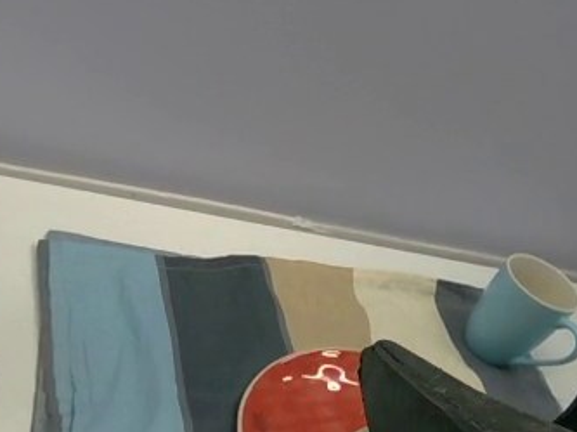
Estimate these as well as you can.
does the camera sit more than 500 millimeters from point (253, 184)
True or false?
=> true
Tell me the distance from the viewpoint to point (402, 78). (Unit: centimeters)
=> 75.6 centimeters
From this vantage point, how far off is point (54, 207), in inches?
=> 26.7 inches
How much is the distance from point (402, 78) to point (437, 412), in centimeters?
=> 68.0 centimeters
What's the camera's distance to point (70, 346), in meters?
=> 0.537 meters
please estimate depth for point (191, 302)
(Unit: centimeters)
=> 63.4 centimeters
